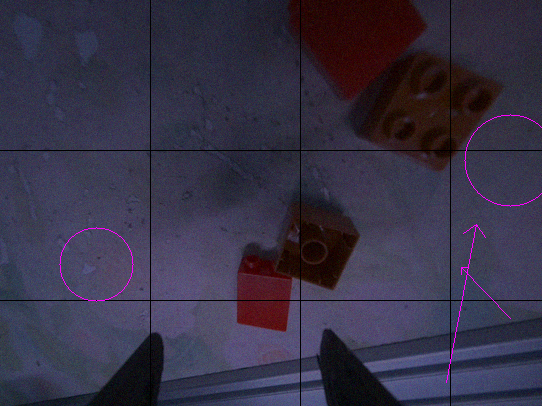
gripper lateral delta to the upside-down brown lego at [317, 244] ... right by 41 millimeters
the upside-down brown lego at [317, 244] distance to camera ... 114 millimeters
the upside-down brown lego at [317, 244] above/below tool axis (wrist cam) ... up by 22 millimeters
